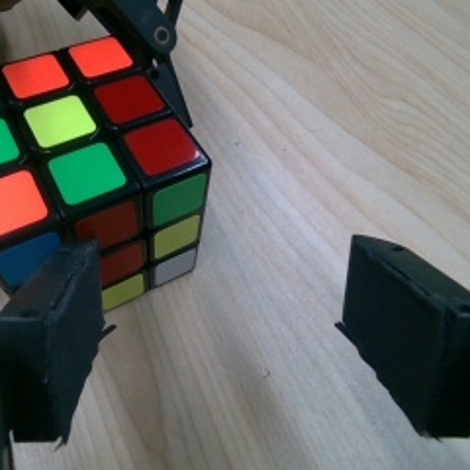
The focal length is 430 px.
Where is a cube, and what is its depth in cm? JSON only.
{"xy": [67, 167], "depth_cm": 8.4}
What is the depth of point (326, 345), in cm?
13.7
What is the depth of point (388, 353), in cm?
8.2
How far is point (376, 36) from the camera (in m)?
0.227
